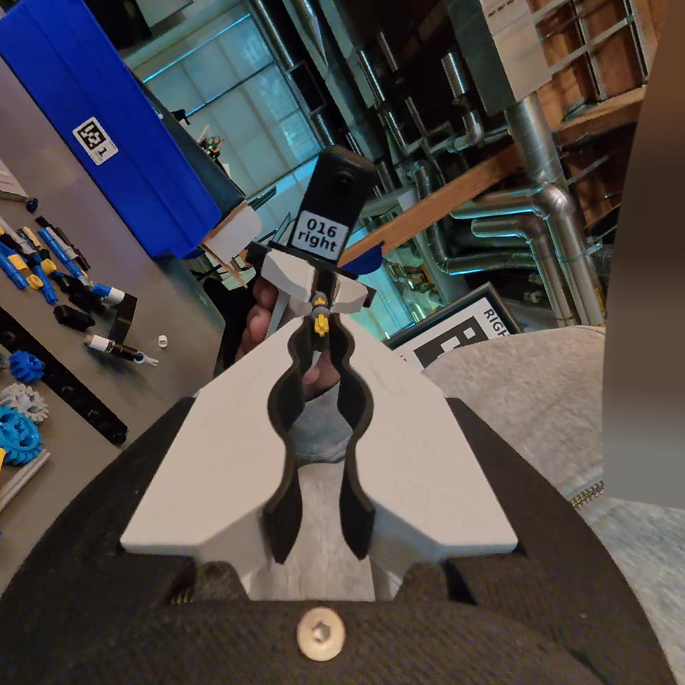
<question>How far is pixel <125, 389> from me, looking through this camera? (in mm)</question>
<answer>Roughly 241 mm.</answer>
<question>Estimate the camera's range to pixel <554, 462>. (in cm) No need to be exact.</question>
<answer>It's roughly 25 cm from the lens.</answer>
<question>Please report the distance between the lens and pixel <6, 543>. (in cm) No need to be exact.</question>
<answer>Approximately 12 cm.</answer>
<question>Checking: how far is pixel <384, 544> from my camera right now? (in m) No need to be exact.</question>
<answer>The depth is 0.07 m.</answer>
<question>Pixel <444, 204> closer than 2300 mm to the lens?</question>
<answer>No.</answer>
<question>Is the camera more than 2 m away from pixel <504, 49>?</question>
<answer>Yes.</answer>
